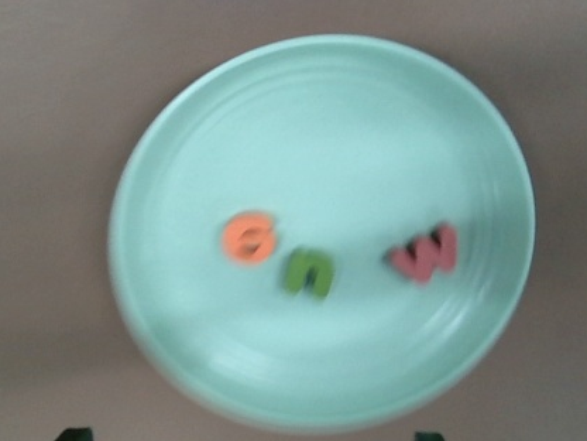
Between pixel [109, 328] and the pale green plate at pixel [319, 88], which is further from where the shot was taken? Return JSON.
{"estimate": "pixel [109, 328]"}
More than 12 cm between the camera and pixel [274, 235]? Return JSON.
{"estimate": true}
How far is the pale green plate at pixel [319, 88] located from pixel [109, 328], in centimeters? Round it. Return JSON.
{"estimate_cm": 17}
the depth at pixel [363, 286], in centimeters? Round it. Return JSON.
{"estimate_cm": 29}
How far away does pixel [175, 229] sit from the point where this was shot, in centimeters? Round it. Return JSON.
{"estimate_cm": 27}
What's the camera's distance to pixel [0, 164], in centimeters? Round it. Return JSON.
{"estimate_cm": 26}
